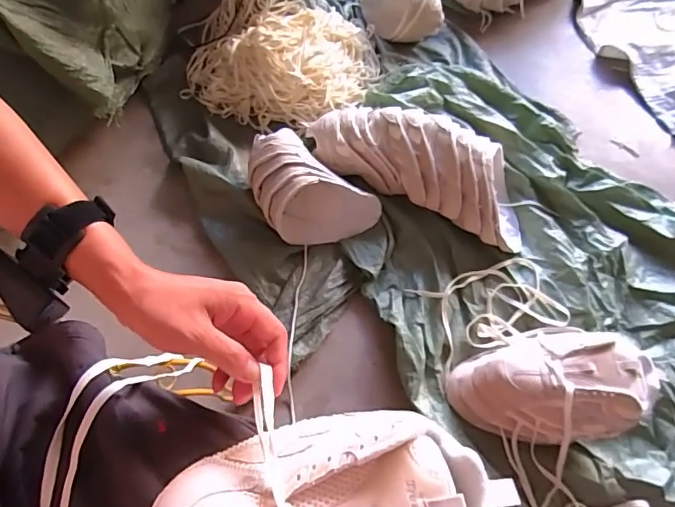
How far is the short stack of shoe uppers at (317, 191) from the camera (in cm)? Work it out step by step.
Edge pixels: (255, 135), (372, 227)
True span ≈ 29.6 cm
Span in pixels = sqrt((372 - 255)^2 + (227 - 135)^2) = 149 px
Focal length ≈ 470 px
Depth = focal length * true span / span in pixels = 470 * 29.6 / 149 = 93.4 cm
